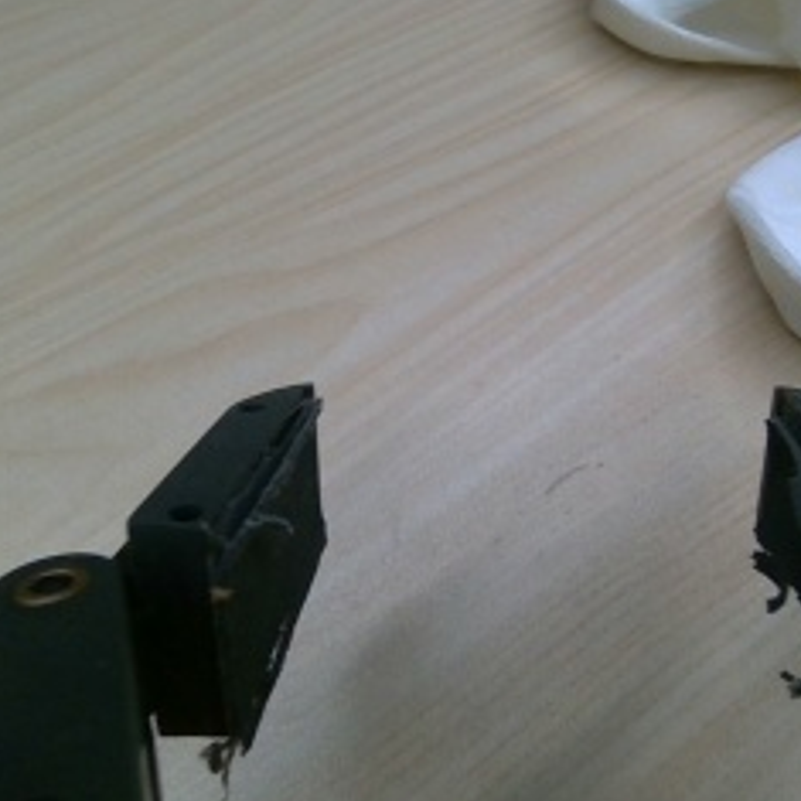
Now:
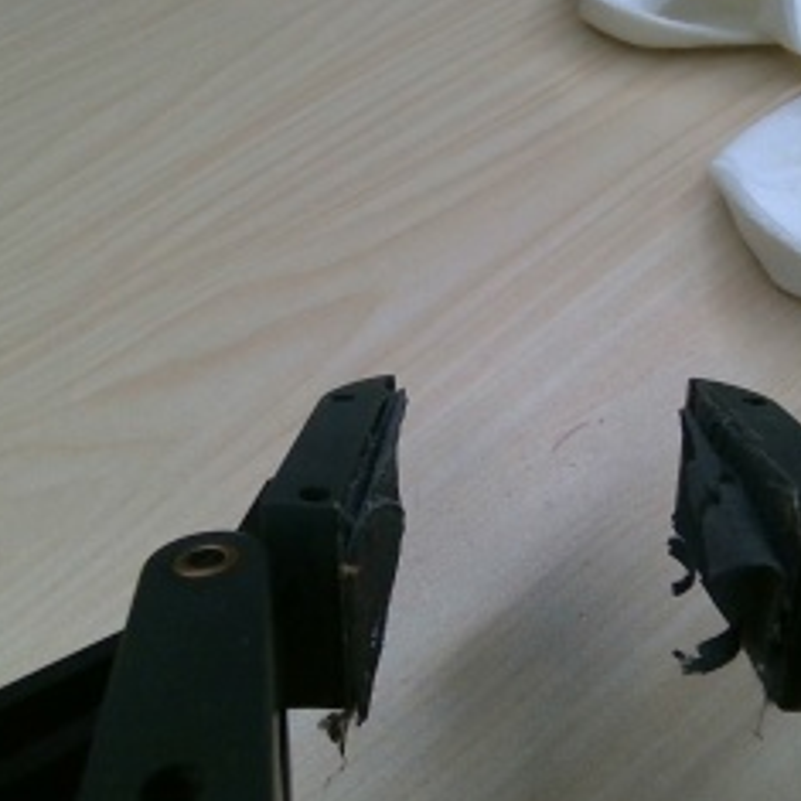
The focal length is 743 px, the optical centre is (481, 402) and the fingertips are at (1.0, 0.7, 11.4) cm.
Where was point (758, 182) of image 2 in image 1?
[774, 215]
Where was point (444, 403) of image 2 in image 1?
[431, 430]
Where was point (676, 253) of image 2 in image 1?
[685, 285]
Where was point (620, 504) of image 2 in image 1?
[620, 558]
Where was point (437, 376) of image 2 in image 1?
[425, 399]
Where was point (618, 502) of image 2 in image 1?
[618, 556]
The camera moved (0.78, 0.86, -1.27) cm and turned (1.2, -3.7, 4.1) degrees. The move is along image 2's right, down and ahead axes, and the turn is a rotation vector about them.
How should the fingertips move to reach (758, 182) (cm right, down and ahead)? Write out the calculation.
Match in image 1: (774, 215)
Lens distortion: small
Without the rotation = (774, 215) rotated by (-1.2, 3.7, -4.1) degrees = (815, 204)
Disparity in x = 815 - 758 = 57 px
Pixels from centre = 815 - 481 = 334 px
Depth = (focal length · move right - pixels from centre · move ahead) / disparity = (743 · 0.78 - 334 · (-1.27)) / 57 = (579.54 - (-424.18)) / 57 = 1003.72 / 57 = 17.6 cm
Right of the camera = (x - centre x) · depth / focal length = (758 - 481) · 17.6 / 743 = 6.6 cm
Down from the camera = (y - centre y) · depth / focal length = (182 - 402) · 17.6 / 743 = -5.2 cm
From the fingertips = (right, down, depth) - fingertips = (6.6, -5.2, 17.6) - (1.0, 0.7, 11.4) = (5.6, -5.9, 6.2) cm
Would closing now pinch that exact spot? no
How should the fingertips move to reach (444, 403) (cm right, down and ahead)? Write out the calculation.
Match in image 1: (431, 430)
Lens distortion: small
Without the rotation = (431, 430) rotated by (-1.2, 3.7, -4.1) degrees = (482, 447)
Disparity in y = 447 - 403 = 44 px
Pixels from centre = 447 - 402 = 45 px
Depth = (focal length · move down - pixels from centre · move ahead) / disparity = (743 · 0.86 - 45 · (-1.27)) / 44 = (638.98 - (-57.15)) / 44 = 696.13 / 44 = 15.8 cm
Right of the camera = (x - centre x) · depth / focal length = (444 - 481) · 15.8 / 743 = -0.8 cm
Down from the camera = (y - centre y) · depth / focal length = (403 - 402) · 15.8 / 743 = 0.0 cm
From the fingertips = (right, down, depth) - fingertips = (-0.8, 0.0, 15.8) - (1.0, 0.7, 11.4) = (-1.8, -0.7, 4.4) cm
Would closing now pinch that exact spot? no
